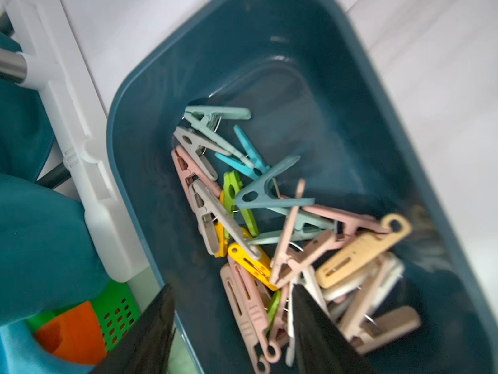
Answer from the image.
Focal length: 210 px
If the image's left-right axis were kept as is, which side of the pin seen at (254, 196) would the pink clothespin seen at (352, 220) be on: left or right? Answer: right
Suppose the picture is reflected across a vertical line. Would the pin then sit to the left or right of the pink clothespin? Answer: right
